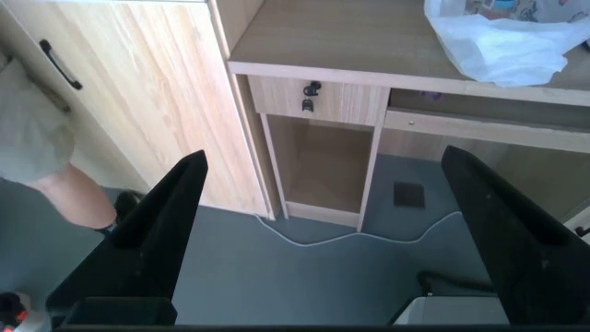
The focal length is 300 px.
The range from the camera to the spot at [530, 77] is 0.42 m.
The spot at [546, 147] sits 0.54 m from the camera.
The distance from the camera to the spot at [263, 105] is 0.62 m.
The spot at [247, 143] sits 0.71 m from the camera.
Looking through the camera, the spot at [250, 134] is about 0.70 m away.
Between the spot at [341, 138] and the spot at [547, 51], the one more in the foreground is the spot at [547, 51].
